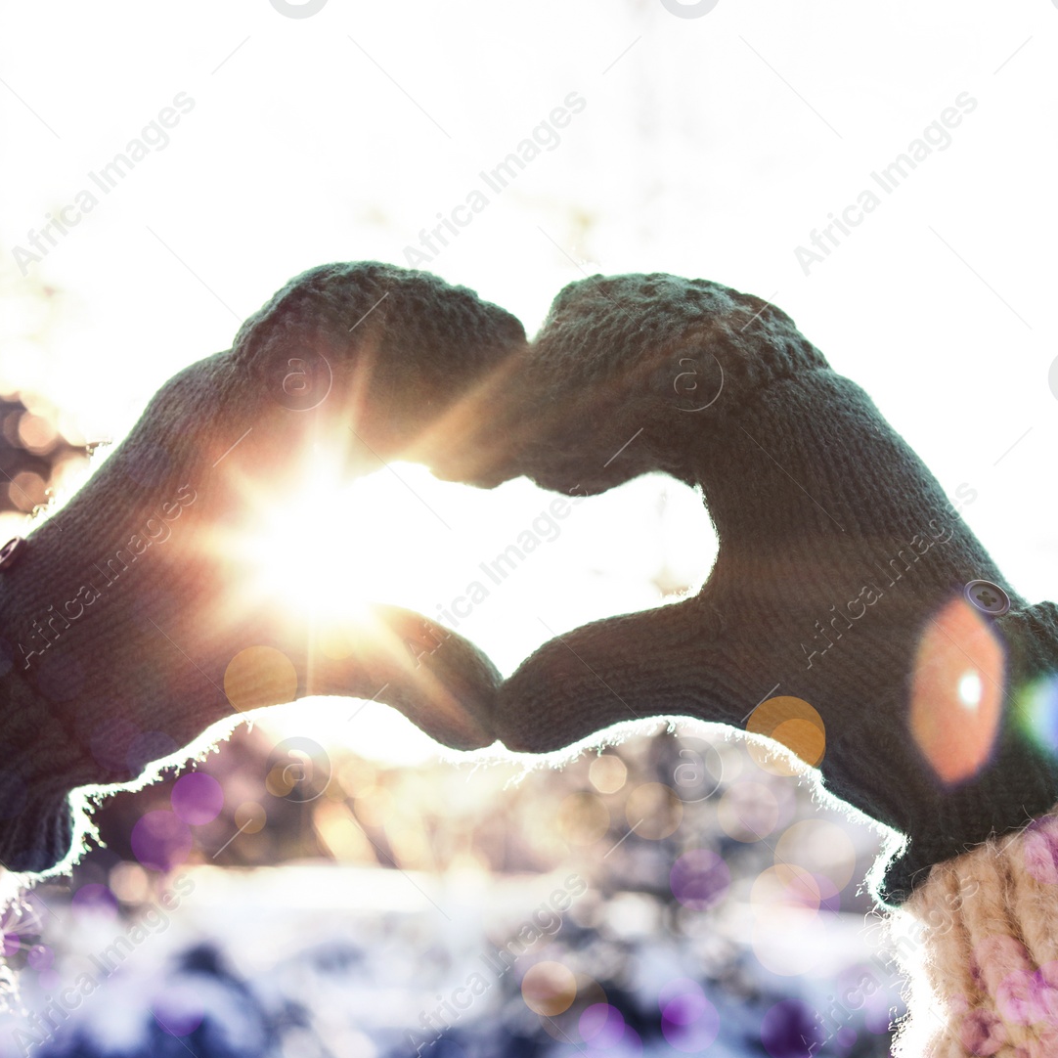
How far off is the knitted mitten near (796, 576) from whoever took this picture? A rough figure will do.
30 cm.

